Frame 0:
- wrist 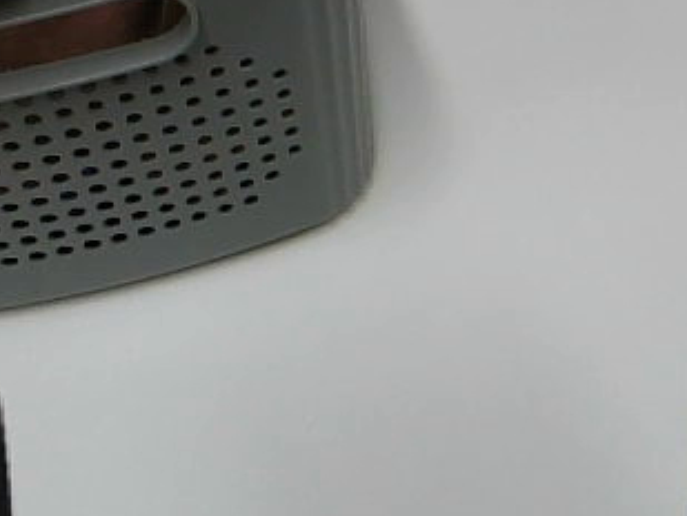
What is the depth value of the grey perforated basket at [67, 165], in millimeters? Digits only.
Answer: 372
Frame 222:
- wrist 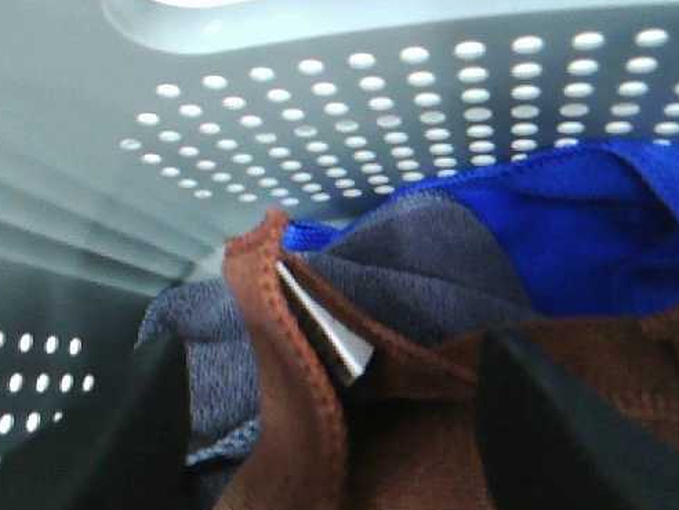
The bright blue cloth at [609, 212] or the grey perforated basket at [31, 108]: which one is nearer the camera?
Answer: grey perforated basket
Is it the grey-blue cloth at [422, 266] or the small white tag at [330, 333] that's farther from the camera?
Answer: grey-blue cloth
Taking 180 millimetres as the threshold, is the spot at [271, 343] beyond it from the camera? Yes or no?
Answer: No
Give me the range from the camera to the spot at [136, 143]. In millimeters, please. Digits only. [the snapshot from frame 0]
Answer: 371
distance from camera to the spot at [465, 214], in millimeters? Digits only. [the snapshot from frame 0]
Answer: 451
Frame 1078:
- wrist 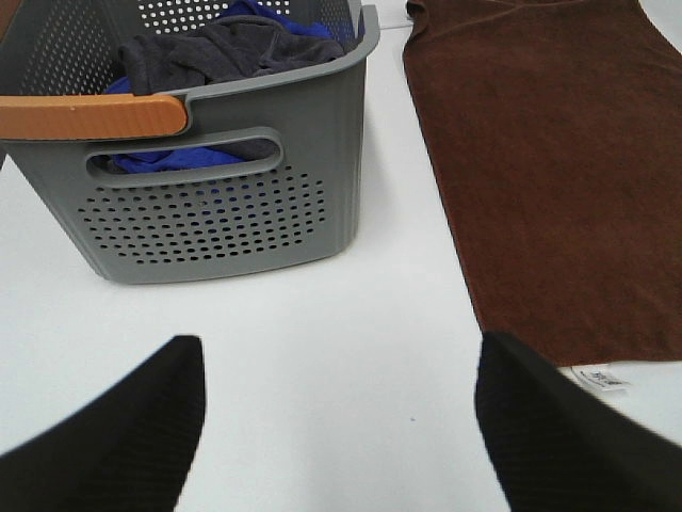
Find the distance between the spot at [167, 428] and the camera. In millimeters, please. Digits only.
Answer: 97
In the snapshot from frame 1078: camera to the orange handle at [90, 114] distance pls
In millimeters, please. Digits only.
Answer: 285
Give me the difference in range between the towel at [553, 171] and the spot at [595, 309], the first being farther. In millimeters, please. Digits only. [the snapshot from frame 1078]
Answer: 103
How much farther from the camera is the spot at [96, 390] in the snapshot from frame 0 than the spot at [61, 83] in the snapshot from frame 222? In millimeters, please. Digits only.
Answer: 286
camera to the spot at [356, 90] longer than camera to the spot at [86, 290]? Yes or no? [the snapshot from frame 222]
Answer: No
